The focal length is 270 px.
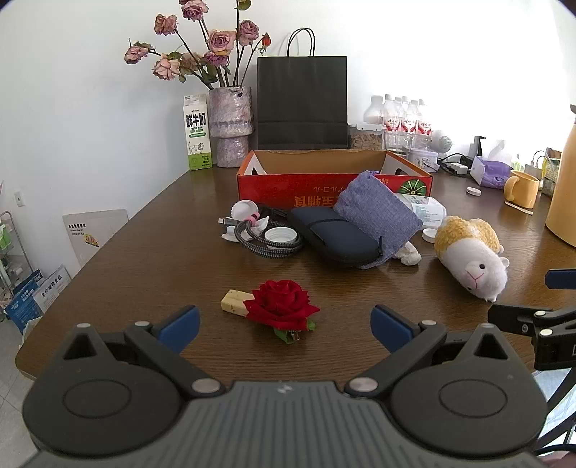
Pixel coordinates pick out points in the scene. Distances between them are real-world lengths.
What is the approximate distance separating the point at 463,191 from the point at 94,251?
4.772 feet

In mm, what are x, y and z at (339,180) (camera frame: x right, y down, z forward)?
(83, -93, 404)

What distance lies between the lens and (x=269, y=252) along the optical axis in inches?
12.23

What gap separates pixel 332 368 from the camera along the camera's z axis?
191 millimetres

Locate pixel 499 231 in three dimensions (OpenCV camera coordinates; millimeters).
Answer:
(390, -17, 378)

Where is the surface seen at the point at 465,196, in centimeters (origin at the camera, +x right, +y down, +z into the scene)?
(43.0, -10.7, 53.5)

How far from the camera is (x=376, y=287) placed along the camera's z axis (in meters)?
0.28

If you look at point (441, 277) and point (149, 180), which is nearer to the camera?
point (441, 277)

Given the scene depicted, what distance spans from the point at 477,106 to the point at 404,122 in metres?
0.36

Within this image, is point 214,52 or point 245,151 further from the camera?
point 245,151

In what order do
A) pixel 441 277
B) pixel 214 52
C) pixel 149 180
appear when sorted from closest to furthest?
pixel 441 277, pixel 214 52, pixel 149 180

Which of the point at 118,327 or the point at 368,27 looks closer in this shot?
the point at 118,327

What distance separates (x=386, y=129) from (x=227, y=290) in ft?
2.34

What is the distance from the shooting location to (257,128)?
76.0 centimetres

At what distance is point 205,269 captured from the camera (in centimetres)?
31.3

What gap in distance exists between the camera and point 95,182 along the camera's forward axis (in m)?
0.89

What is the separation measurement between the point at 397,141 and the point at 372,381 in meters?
0.81

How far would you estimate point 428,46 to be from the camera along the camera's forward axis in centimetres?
64.1

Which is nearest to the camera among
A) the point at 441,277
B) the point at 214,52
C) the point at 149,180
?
the point at 441,277

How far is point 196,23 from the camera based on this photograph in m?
0.63

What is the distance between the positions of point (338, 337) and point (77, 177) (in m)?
1.21

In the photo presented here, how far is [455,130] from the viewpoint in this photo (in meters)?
0.78

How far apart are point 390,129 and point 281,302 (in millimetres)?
734
